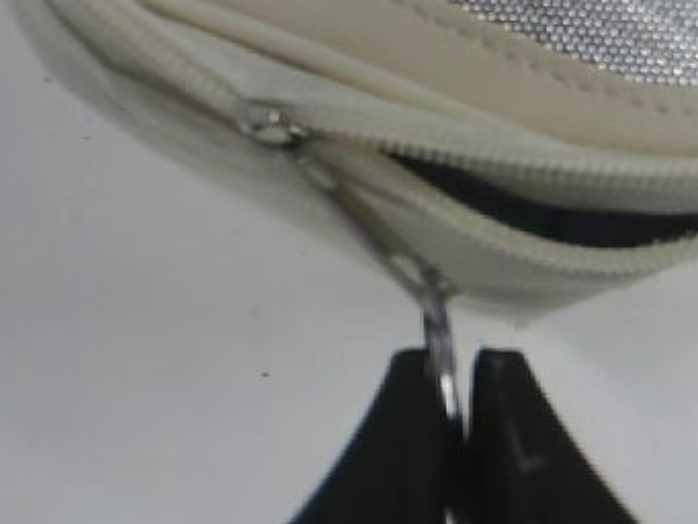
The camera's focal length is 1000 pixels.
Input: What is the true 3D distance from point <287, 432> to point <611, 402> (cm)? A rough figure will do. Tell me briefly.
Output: Straight-line distance, point <287, 432> to point <611, 402>: 8 centimetres.
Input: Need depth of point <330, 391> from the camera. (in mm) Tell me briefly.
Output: The range from the camera to point <330, 391> is 258 millimetres.
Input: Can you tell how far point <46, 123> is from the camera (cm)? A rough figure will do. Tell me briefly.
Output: From where the picture was taken, point <46, 123> is about 27 centimetres away.
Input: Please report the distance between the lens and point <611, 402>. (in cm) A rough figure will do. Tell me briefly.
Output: The range from the camera to point <611, 402> is 25 centimetres.
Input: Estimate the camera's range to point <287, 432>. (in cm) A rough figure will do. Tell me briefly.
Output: Point <287, 432> lies at roughly 26 centimetres from the camera.
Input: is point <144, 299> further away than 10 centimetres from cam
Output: Yes.
